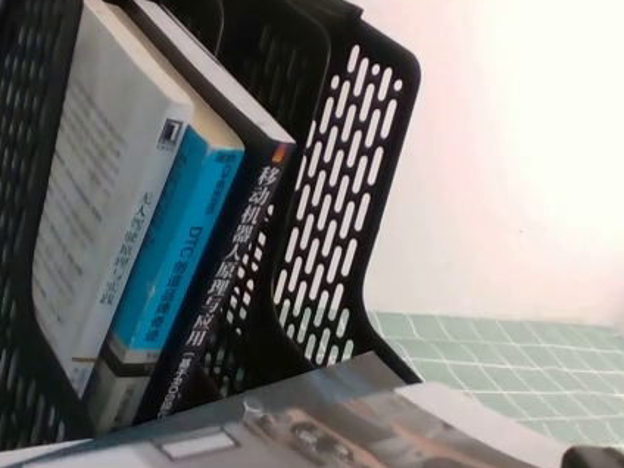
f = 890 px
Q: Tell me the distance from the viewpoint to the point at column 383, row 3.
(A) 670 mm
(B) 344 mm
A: (A) 670 mm
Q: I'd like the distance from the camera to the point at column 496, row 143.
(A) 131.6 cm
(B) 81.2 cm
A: (B) 81.2 cm
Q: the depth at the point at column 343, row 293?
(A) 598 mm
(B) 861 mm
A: (A) 598 mm
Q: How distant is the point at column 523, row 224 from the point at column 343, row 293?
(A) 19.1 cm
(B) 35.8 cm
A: (B) 35.8 cm
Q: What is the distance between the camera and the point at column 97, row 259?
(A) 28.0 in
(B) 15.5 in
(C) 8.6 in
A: (B) 15.5 in
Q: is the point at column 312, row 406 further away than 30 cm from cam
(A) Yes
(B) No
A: (A) Yes
